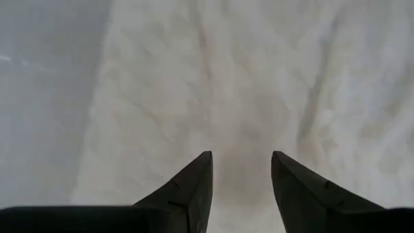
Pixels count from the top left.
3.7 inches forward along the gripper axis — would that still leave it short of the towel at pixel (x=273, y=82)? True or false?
false
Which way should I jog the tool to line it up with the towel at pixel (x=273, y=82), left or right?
right
